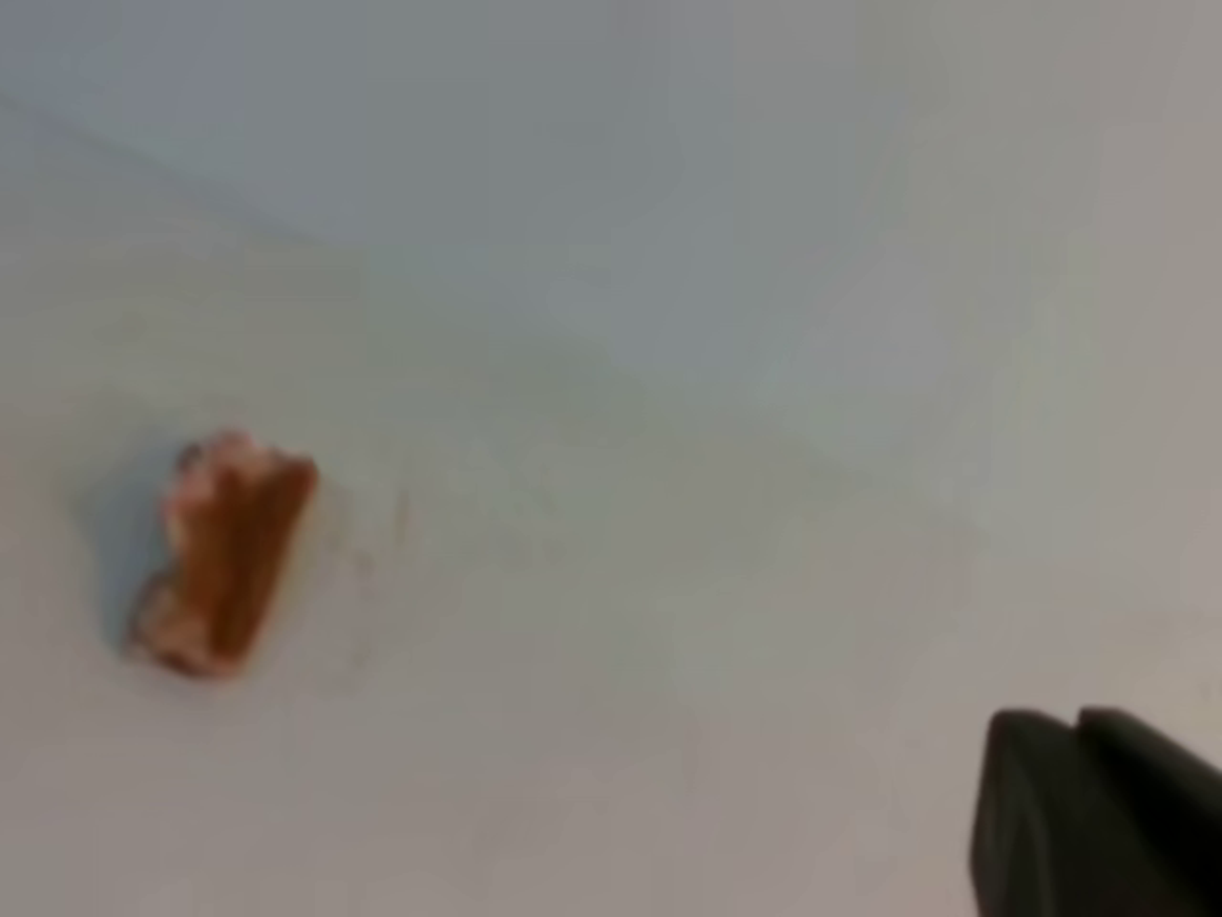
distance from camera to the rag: 18 inches
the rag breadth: 2 inches
